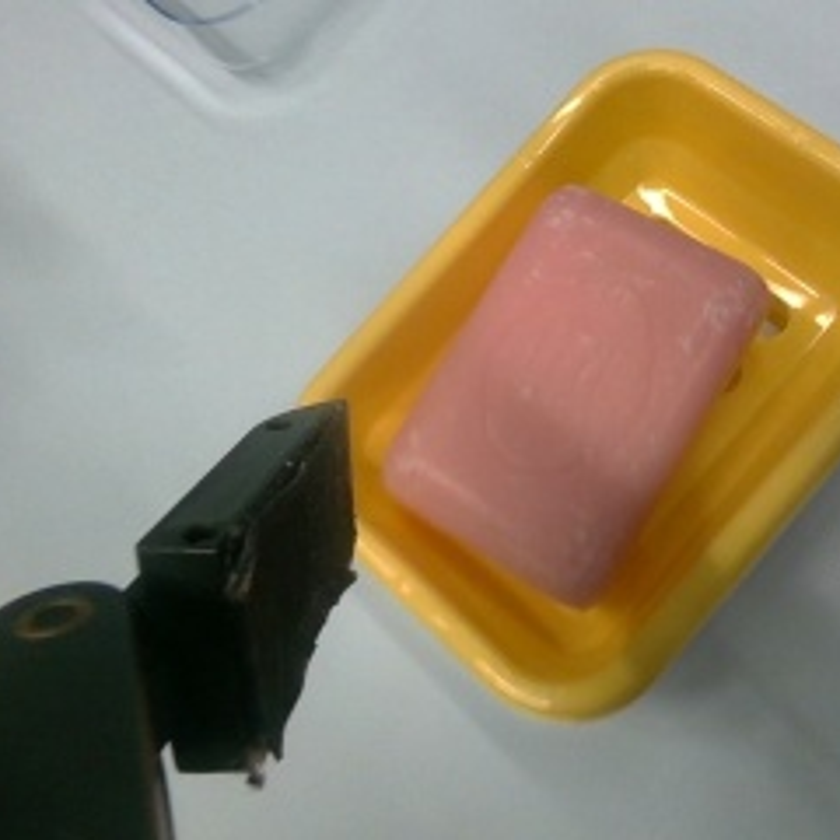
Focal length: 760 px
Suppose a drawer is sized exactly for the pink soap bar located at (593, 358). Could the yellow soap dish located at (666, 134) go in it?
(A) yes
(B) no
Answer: B
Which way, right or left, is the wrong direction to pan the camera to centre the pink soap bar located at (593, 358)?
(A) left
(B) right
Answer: A
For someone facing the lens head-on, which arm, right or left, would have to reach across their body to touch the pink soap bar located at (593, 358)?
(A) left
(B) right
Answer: B
